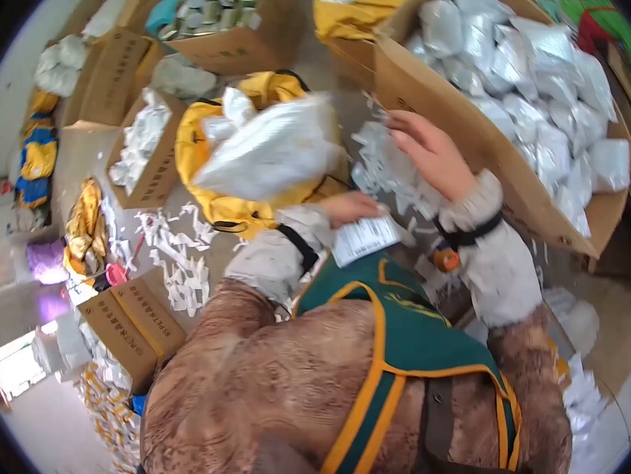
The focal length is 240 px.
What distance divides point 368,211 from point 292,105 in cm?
24.8

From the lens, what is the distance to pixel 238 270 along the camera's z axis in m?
0.350

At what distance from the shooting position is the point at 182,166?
2.267 feet

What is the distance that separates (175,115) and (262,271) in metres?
1.270

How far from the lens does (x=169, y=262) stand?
5.126 ft

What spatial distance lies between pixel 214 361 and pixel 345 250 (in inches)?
13.99

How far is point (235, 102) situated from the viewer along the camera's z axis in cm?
62.4

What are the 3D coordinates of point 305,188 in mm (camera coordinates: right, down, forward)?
(-27, -132, 659)

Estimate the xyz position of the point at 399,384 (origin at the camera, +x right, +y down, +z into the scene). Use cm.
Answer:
(6.6, 11.9, 16.0)

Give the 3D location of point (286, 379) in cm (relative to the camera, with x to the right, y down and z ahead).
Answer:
(-2.2, 10.6, 15.7)

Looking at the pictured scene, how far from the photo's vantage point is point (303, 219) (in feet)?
1.327

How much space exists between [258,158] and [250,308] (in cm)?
20.2

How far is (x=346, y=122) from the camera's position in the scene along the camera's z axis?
1.162m

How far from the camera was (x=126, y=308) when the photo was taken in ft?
4.601

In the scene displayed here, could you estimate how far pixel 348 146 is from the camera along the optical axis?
46.42 inches

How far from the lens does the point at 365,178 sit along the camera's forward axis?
119.9cm
